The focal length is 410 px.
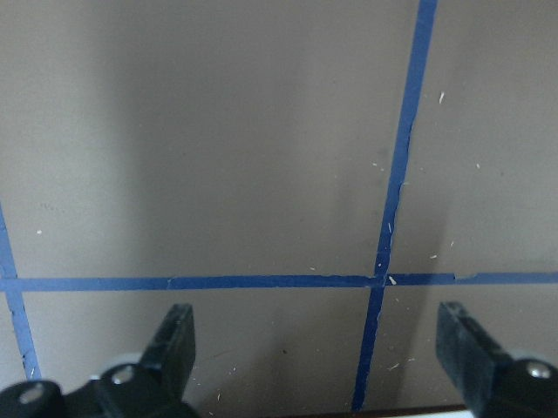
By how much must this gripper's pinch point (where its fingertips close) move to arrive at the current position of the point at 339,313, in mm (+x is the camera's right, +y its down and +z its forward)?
(27, 36, 130)

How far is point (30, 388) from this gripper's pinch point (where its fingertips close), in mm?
97

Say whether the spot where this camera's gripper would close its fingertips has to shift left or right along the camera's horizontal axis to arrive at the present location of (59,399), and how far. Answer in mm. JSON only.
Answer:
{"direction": "left", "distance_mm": 64}

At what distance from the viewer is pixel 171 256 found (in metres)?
0.259

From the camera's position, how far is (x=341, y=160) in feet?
0.804

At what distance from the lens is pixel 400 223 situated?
26.6cm

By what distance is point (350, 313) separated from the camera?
0.290 meters

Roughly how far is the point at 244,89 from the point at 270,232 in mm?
90

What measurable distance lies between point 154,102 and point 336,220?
129 millimetres

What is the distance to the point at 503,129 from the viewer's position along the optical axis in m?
0.247

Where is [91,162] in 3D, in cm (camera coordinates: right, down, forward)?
(-11.0, -2.6, 23.2)

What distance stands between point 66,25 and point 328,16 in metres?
0.133

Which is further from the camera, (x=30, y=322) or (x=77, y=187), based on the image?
(x=30, y=322)

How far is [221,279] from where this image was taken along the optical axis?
269mm

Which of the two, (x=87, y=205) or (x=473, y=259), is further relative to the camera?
(x=473, y=259)

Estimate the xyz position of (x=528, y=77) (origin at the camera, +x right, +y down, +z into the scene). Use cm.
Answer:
(14.1, -7.6, 23.6)

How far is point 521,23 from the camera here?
0.224 metres

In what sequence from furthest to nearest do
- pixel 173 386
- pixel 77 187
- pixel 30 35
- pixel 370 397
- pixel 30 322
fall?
pixel 370 397, pixel 30 322, pixel 77 187, pixel 30 35, pixel 173 386

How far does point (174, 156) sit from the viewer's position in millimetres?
235

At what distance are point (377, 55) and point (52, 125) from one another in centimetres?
18.2

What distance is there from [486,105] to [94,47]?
0.723 ft

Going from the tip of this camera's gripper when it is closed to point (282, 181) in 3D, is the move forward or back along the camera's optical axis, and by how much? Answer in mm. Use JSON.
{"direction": "forward", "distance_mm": 88}

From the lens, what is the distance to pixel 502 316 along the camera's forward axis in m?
0.305

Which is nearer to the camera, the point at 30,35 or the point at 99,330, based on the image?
the point at 30,35

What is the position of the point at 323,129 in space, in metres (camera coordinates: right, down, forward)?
(0.022, -0.046, 0.237)

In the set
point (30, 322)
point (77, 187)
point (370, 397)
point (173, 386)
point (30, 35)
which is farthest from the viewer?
point (370, 397)

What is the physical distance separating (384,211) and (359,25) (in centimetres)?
11.1
